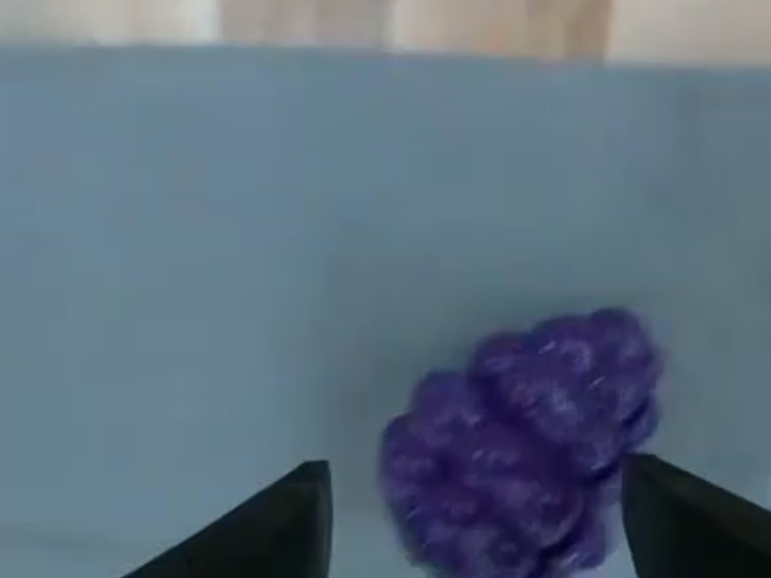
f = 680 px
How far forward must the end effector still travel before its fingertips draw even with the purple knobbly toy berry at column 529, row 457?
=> 0.025 m.
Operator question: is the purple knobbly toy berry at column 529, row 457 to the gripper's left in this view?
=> No.
